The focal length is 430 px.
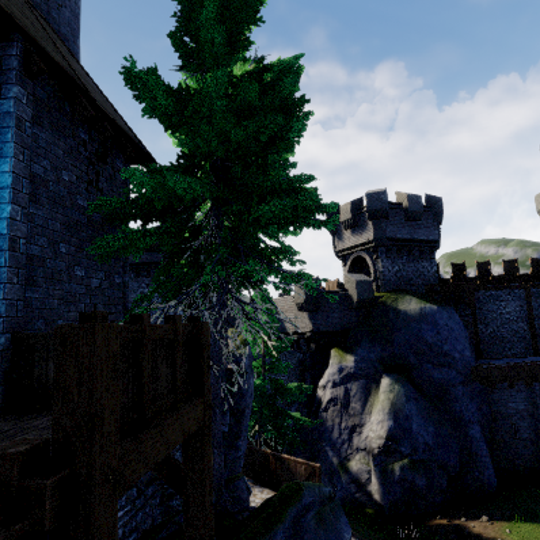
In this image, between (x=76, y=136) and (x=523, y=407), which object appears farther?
(x=523, y=407)

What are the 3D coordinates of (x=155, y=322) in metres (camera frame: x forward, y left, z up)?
(38.03, 9.60, -4.37)

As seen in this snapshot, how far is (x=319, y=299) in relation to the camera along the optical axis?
28.2m

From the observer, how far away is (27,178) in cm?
725

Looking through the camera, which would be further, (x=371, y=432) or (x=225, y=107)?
(x=371, y=432)

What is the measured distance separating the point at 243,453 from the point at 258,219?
825 cm

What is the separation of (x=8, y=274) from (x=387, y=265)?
25081 millimetres

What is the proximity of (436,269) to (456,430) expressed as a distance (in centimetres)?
1195

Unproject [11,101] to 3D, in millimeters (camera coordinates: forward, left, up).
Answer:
(7003, 4011, 2660)

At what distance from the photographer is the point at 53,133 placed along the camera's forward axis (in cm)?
876

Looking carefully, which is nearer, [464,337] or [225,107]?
[225,107]

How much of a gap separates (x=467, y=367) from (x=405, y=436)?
610 centimetres

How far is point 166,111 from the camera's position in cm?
948

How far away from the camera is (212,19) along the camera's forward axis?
891cm

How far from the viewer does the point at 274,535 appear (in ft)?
21.3

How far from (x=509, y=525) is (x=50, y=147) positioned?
70.4 feet

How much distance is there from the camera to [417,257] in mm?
30007

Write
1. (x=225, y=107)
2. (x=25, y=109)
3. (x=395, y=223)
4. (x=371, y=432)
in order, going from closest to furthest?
1. (x=25, y=109)
2. (x=225, y=107)
3. (x=371, y=432)
4. (x=395, y=223)

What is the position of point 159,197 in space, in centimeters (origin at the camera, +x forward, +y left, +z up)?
(960, 237, 160)

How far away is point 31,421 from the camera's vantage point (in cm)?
574

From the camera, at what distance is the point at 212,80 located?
7964mm

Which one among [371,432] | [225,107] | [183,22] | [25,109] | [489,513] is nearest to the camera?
[25,109]

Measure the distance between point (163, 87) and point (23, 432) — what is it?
23.2ft
